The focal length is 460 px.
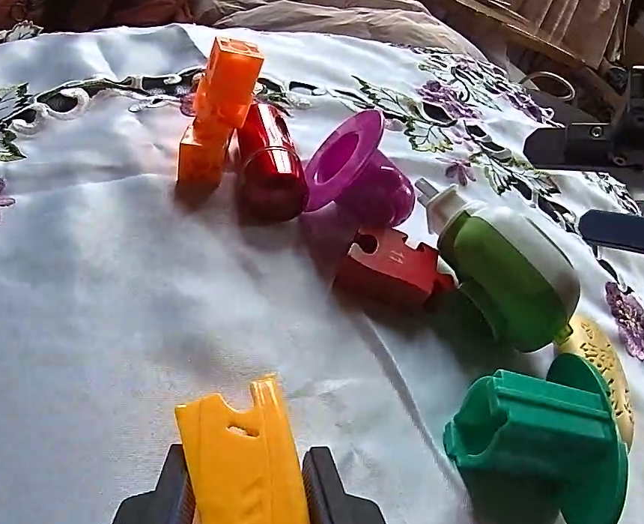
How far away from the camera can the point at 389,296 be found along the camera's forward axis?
0.603 feet

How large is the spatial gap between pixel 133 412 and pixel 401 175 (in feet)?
0.475

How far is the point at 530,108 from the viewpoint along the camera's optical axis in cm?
47.3

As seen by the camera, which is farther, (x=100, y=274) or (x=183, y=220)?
(x=183, y=220)

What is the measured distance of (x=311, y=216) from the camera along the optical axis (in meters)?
0.209

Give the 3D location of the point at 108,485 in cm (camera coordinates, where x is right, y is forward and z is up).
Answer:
(-5.6, 10.2, -5.9)

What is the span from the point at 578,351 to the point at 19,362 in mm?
215

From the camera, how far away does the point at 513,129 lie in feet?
1.304

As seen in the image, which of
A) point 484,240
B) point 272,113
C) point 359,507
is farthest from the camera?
point 272,113

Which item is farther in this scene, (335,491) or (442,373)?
(442,373)

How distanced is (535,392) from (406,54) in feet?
1.309

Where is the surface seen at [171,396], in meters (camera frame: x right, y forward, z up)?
(-0.045, 0.128, -0.040)

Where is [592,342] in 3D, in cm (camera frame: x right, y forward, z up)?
(12.4, 18.1, -3.0)

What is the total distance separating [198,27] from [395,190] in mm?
253

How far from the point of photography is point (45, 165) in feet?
0.582

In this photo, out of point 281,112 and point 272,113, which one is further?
point 281,112

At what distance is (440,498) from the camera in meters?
0.131

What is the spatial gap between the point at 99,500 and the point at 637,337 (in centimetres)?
30.2

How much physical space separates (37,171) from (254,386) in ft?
0.464

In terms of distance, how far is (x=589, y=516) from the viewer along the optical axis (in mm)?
125

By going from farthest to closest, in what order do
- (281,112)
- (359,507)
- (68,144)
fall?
(281,112)
(68,144)
(359,507)

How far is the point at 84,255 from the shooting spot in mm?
153

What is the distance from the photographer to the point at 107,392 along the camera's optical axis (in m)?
0.121
